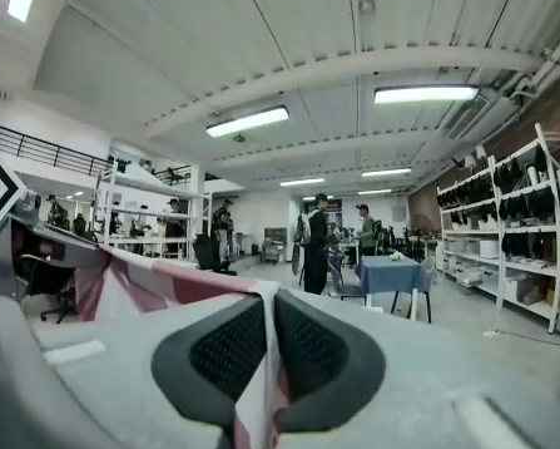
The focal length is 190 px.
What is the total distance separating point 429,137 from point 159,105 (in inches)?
177.62

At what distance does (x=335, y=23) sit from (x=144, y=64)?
6.430 ft

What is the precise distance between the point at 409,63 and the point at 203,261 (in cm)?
382.3

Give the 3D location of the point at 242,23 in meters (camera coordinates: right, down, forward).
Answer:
(-0.317, -1.662, 1.029)

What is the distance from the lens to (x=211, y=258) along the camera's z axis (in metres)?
3.264

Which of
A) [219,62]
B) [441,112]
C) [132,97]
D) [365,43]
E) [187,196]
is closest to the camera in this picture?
[365,43]

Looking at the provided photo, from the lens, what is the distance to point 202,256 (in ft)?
10.089

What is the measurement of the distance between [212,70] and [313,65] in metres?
1.102

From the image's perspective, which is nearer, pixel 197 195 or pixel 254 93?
pixel 254 93

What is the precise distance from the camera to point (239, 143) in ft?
11.245

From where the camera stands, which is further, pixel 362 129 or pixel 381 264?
pixel 362 129

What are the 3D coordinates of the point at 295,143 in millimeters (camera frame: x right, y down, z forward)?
(302, -1585, 3474)

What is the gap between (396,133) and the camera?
113.79 inches

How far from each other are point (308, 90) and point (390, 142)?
1.991 m

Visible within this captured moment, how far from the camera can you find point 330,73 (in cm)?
147.0

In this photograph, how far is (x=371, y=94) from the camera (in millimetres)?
1961

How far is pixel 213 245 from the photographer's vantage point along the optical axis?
341.9 cm

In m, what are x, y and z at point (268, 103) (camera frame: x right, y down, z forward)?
(-0.151, -1.618, 2.208)

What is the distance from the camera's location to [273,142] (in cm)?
339.6

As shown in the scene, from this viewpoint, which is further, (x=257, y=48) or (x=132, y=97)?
(x=132, y=97)

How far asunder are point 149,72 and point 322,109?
2296mm

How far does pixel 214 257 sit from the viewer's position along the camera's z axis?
3.362 metres

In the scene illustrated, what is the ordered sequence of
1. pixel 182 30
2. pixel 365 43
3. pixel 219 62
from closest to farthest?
1. pixel 182 30
2. pixel 365 43
3. pixel 219 62
